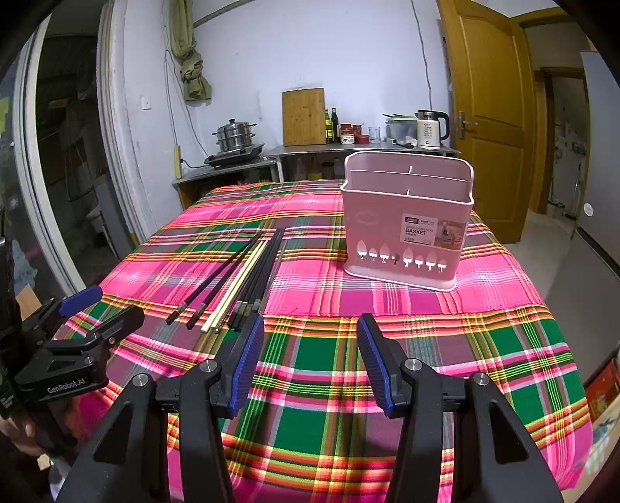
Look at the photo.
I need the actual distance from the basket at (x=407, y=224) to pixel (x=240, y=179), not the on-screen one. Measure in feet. 4.7 feet
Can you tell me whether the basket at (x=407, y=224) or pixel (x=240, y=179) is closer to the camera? The basket at (x=407, y=224)
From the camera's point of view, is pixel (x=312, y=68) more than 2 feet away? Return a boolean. True
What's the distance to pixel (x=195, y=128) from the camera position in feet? 5.0 feet
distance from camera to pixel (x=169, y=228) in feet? 1.7 feet
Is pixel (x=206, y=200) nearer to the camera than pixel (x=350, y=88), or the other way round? Pixel (x=206, y=200)
